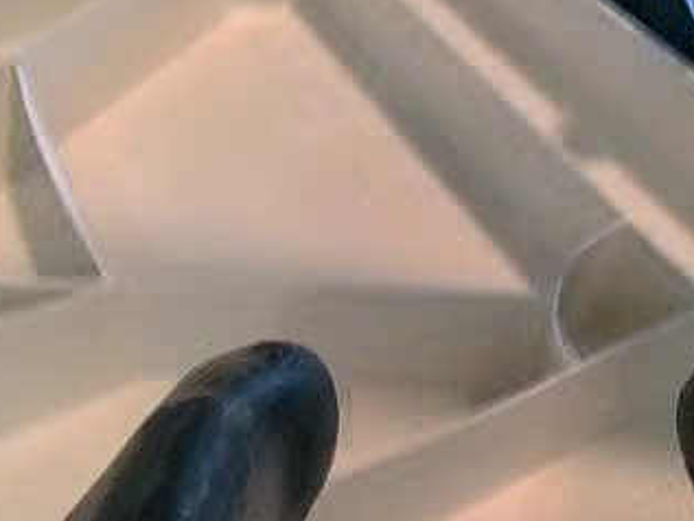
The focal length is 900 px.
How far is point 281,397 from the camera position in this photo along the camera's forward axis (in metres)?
0.09

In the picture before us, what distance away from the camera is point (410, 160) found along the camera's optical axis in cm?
21.9

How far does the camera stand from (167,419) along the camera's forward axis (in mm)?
78

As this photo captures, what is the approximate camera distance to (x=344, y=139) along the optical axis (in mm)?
228

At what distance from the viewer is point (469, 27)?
9.99 inches

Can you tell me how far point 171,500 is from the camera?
0.218 ft

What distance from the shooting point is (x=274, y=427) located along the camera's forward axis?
8.3 cm

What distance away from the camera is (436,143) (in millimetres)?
218

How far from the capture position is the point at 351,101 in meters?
0.24

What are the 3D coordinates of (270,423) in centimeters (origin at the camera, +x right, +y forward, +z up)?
(-0.7, 8.2, -1.5)
